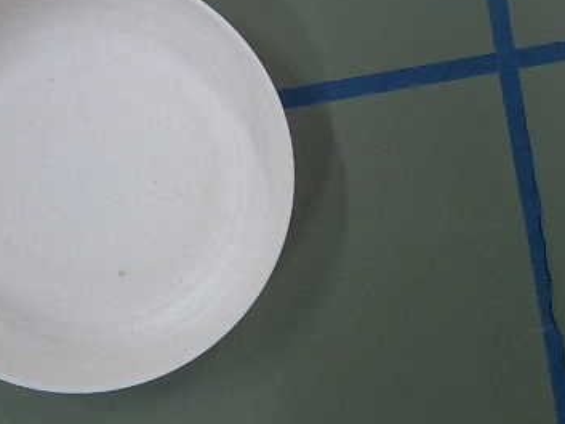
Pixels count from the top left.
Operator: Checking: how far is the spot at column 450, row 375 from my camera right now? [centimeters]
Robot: 38.5 cm
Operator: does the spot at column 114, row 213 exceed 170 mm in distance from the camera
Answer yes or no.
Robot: yes
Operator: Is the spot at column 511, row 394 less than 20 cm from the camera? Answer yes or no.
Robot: no
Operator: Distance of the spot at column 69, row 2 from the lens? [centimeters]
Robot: 35.6 cm
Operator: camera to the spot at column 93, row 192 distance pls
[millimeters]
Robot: 372 mm
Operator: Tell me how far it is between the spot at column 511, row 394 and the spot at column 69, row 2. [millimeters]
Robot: 296 mm
